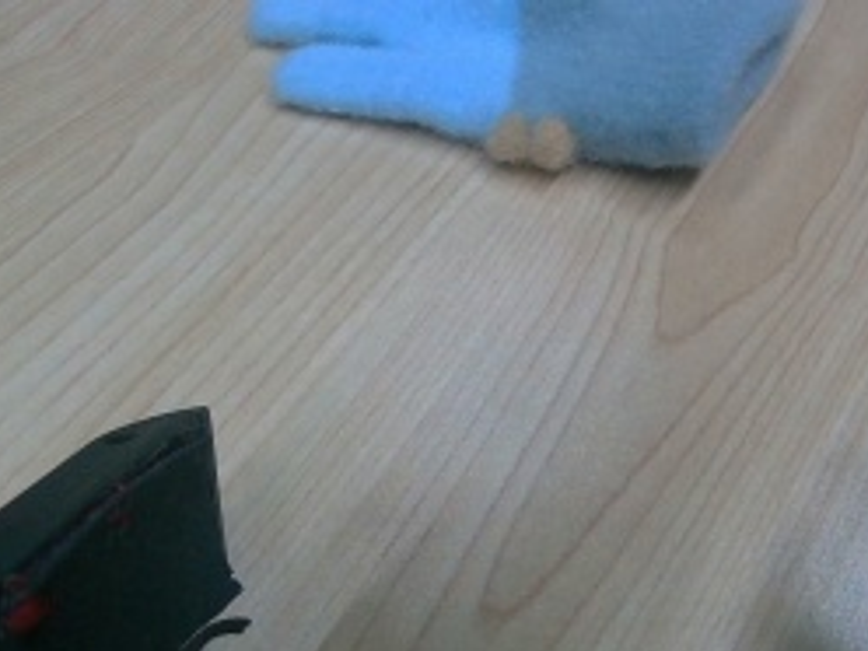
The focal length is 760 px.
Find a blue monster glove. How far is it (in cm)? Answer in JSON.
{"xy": [554, 78], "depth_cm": 15.8}
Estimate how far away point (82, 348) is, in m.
0.144
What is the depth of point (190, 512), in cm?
8.4
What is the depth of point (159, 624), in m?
0.078
